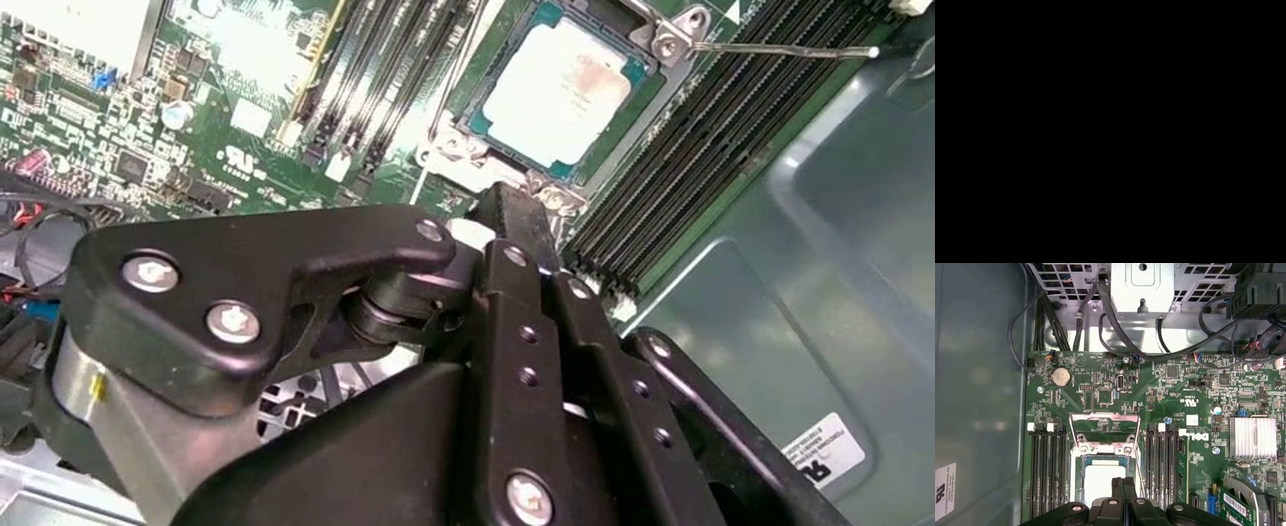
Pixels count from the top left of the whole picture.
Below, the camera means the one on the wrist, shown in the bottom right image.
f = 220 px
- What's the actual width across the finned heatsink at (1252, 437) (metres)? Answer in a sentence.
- It's about 0.048 m across.
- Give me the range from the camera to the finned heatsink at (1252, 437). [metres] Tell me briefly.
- Maybe 0.229 m.
